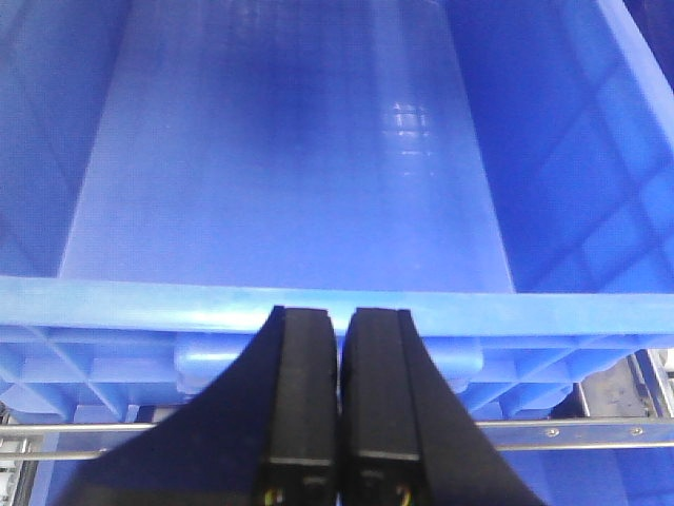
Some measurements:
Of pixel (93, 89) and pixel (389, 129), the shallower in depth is pixel (93, 89).
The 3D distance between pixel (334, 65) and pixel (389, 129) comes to 0.085 m.
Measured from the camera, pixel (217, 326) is 0.164 m away.
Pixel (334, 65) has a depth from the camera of 0.461 m.
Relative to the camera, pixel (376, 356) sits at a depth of 0.094 m.
